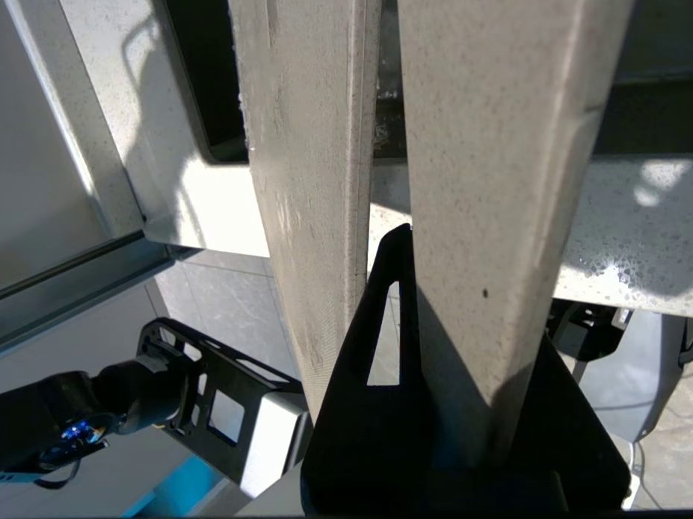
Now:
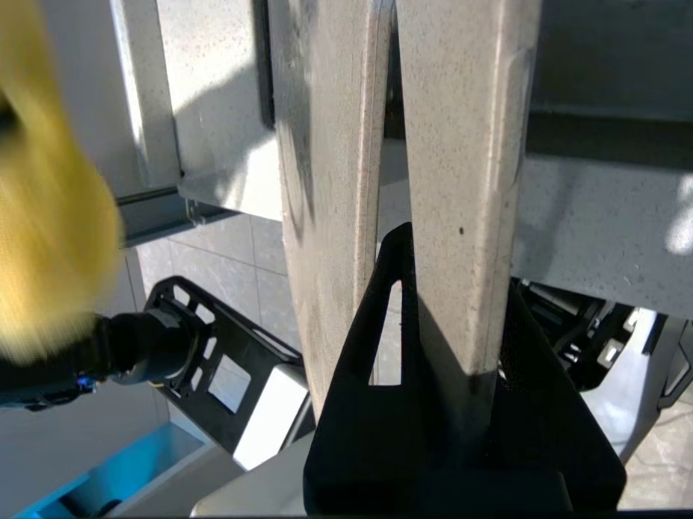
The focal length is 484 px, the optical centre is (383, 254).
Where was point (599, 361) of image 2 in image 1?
[613, 323]
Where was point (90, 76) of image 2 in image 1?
[29, 142]
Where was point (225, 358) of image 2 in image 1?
[218, 393]
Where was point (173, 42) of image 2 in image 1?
[105, 91]
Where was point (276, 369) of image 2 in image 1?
[265, 398]
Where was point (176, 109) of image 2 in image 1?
[123, 157]
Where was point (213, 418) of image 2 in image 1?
[217, 452]
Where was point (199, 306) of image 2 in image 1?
[186, 345]
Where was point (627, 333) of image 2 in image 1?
hidden
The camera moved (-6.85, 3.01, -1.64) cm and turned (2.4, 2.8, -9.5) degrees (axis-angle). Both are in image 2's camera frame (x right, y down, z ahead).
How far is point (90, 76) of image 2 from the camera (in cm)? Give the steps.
In image 1: (29, 142)
Lens distortion: small
With the camera's turn undone = (29, 142) rotated by (-2.4, -2.8, 9.5) degrees = (18, 99)
Disparity in x = 18 - 90 = -72 px
Pixels from centre = 18 - 383 = -365 px
Depth = (focal length × move right - pixels from centre × move ahead) / disparity = (484 × (-6.85) - (-365) × (-1.64)) / (-72) = (-3315.4 - 598.6) / (-72) = -3914 / (-72) = 54.4 cm
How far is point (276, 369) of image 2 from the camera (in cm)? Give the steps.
In image 1: (265, 398)
Lens distortion: small
With the camera's turn undone = (265, 398) rotated by (-2.4, -2.8, 9.5) degrees = (213, 398)
Disparity in x = 213 - 276 = -63 px
Pixels from centre = 213 - 383 = -170 px
Depth = (focal length × move right - pixels from centre × move ahead) / disparity = (484 × (-6.85) - (-170) × (-1.64)) / (-63) = (-3315.4 - 278.8) / (-63) = -3594.2 / (-63) = 57.1 cm
